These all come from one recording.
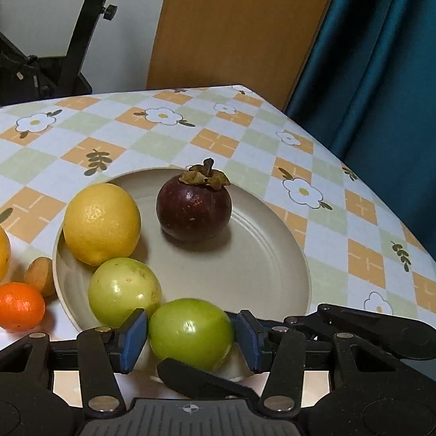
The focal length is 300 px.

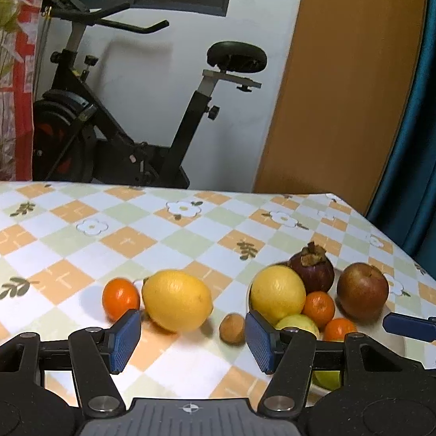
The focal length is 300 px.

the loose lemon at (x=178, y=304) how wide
roughly 62mm
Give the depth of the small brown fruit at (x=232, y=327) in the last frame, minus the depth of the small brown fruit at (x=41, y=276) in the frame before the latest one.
80mm
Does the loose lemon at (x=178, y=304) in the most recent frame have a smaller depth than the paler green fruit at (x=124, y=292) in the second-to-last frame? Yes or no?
no
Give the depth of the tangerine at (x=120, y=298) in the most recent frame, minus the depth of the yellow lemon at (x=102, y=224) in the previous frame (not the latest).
68mm
